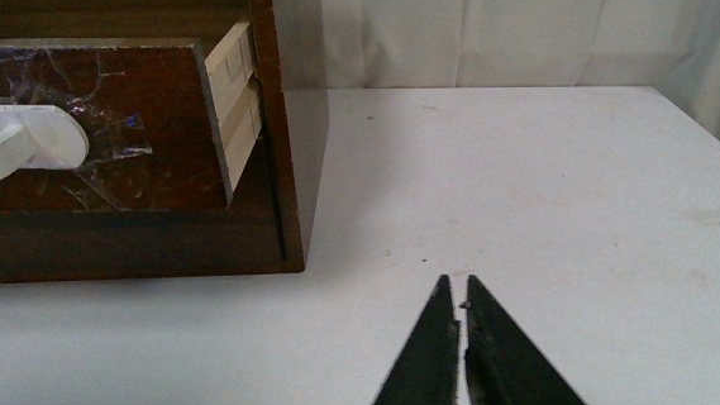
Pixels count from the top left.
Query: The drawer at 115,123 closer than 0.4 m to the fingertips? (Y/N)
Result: Y
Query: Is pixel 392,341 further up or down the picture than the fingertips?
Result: down
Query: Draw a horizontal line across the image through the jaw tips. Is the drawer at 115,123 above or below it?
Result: above
